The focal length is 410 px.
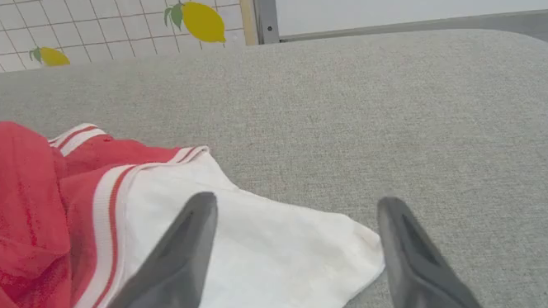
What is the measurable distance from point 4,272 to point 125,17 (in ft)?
2.537

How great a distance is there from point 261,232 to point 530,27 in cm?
118.2

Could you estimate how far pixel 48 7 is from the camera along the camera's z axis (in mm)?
819

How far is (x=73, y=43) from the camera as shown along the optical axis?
867mm

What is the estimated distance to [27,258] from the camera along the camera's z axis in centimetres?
16.6

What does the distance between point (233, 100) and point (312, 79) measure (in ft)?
0.209

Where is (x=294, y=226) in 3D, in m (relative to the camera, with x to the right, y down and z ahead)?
(0.009, 0.033, 0.183)

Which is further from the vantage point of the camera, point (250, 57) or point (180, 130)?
point (250, 57)

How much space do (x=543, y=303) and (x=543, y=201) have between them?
0.060m

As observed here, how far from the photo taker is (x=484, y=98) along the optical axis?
10.82 inches

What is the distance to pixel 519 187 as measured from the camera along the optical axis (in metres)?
0.205

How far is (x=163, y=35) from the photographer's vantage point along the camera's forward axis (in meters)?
0.863

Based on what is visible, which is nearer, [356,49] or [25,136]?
[25,136]

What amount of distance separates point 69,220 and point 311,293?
11.4cm

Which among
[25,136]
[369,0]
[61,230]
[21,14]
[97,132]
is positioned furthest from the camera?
[369,0]

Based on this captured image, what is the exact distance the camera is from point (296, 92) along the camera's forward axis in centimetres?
29.6

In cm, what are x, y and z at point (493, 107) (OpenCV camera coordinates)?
(14.5, -3.1, 26.6)

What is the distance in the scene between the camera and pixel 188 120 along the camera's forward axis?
27.4 cm

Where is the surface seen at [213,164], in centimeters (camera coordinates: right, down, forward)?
(-3.3, 0.6, 22.5)

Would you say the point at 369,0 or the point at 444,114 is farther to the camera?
the point at 369,0

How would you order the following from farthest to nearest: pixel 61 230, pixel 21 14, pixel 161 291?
1. pixel 21 14
2. pixel 61 230
3. pixel 161 291

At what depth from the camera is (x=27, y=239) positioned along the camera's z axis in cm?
17.6

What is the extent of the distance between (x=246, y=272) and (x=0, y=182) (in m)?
0.127
